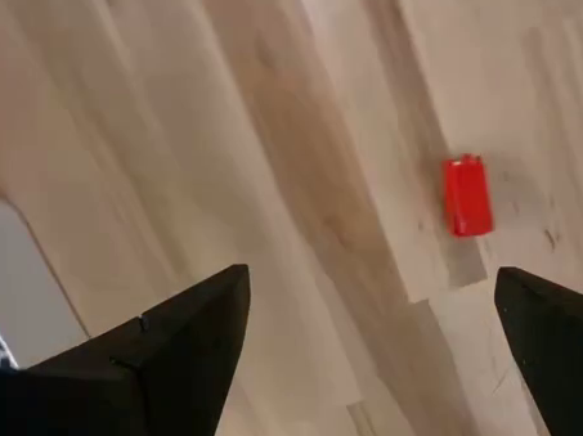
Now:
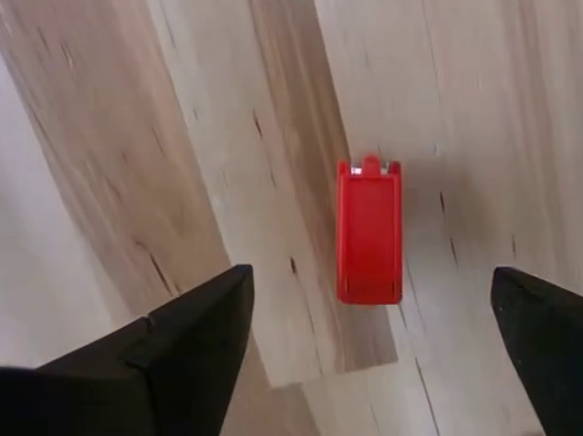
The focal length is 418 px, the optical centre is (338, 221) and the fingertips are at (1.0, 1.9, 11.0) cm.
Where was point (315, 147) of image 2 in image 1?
[428, 153]
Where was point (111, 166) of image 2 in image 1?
[312, 181]
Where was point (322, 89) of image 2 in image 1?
[431, 121]
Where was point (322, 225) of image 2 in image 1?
[435, 198]
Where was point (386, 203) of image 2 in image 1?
[479, 180]
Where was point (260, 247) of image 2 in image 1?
[400, 216]
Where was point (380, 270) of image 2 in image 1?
[478, 222]
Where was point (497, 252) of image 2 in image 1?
[541, 205]
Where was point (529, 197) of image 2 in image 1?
[557, 170]
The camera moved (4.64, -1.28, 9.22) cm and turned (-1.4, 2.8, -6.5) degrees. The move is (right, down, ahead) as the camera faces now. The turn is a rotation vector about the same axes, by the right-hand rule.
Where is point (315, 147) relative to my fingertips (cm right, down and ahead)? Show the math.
Match in image 1: (428, 153)
Lens distortion: small
Without the rotation = (428, 153) rotated by (1.4, -2.8, 6.5) degrees = (415, 153)
Parallax in x = 415 − 315 = 100 px
Pixels from centre = 415 − 338 = 77 px
Depth = (focal length × move right − pixels from centre × move ahead) ÷ parallax = (418 × 4.64 − 77 × 9.22) ÷ 100 = (1939.52 − 709.94) ÷ 100 = 1229.58 ÷ 100 = 12.3 cm
Right of the camera = (x − centre x) × depth ÷ focal length = (315 − 338) × 12.3 ÷ 418 = -0.7 cm
Down from the camera = (y − centre y) × depth ÷ focal length = (147 − 221) × 12.3 ÷ 418 = -2.2 cm
From the fingertips = (right, down, depth) − fingertips = (-0.7, -2.2, 12.3) − (1.0, 1.9, 11.0) = (-1.7, -4.1, 1.3) cm
Between the fingers? no
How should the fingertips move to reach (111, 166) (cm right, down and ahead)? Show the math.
Match in image 1: (312, 181)
Lens distortion: small
Without the rotation = (312, 181) rotated by (1.4, -2.8, 6.5) degrees = (297, 167)
Parallax in x = 297 − 111 = 186 px
Pixels from centre = 297 − 338 = -41 px
Depth = (focal length × move right − pixels from centre × move ahead) ÷ parallax = (418 × 4.64 − (-41) × 9.22) ÷ 186 = (1939.52 − (-378.02)) ÷ 186 = 2317.54 ÷ 186 = 12.5 cm
Right of the camera = (x − centre x) × depth ÷ focal length = (111 − 338) × 12.5 ÷ 418 = -6.8 cm
Down from the camera = (y − centre y) × depth ÷ focal length = (166 − 221) × 12.5 ÷ 418 = -1.6 cm
From the fingertips = (right, down, depth) − fingertips = (-6.8, -1.6, 12.5) − (1.0, 1.9, 11.0) = (-7.8, -3.5, 1.5) cm
Between the fingers? no
